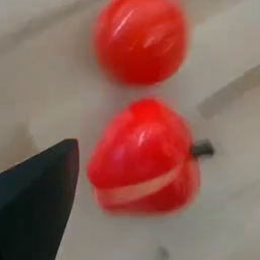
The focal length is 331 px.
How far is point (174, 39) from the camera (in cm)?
17.5
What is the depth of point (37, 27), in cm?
20.0
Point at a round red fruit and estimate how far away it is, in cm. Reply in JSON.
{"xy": [140, 36], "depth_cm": 16.6}
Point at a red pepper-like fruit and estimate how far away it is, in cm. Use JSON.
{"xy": [145, 168], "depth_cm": 15.2}
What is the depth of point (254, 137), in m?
0.221
